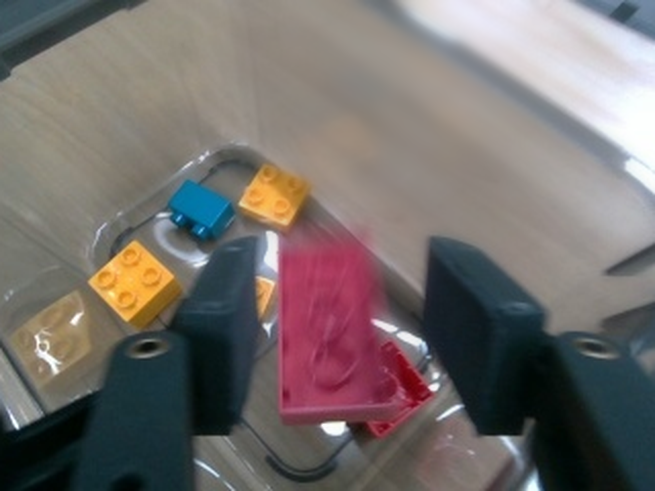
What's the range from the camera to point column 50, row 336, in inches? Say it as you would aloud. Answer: Nine inches.
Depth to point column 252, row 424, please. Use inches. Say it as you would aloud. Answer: Eight inches.
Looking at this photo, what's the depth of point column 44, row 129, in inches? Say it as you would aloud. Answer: Eight inches.
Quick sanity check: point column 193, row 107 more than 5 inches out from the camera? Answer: Yes.
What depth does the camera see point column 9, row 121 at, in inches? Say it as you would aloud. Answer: Seven inches.
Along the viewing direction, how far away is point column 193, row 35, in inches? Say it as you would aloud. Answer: Nine inches.
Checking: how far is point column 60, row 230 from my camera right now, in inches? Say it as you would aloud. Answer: Ten inches.
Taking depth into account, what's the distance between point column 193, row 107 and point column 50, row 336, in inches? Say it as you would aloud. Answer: Six inches.
